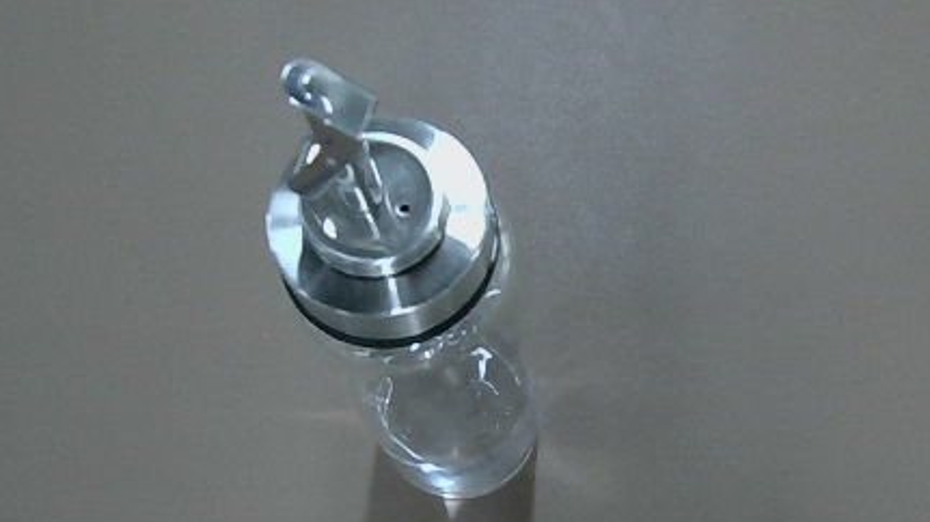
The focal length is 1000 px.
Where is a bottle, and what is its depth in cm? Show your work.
Location: (387, 238)
Edge pixels: (303, 313), (504, 229)
Size in pixels = sqrt((504 - 303)^2 + (313 - 229)^2) = 218 px
True size ≈ 5.1 cm
Depth = focal length * true size / size in pixels = 1000 * 5.1 / 218 = 23.4 cm
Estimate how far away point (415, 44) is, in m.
0.432
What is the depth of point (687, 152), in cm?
41.1
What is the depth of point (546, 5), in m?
0.434
